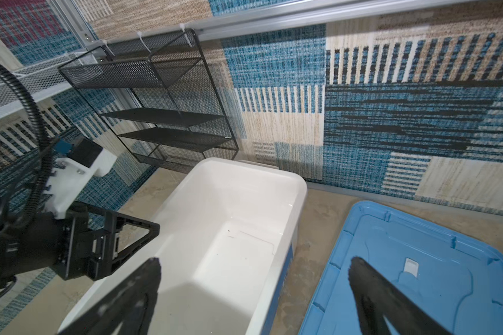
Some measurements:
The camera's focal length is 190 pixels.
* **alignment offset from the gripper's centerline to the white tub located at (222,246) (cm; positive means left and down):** [7.2, 28.4]
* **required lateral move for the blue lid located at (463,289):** right
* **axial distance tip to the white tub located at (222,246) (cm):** 26.1
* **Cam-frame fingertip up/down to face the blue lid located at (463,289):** down
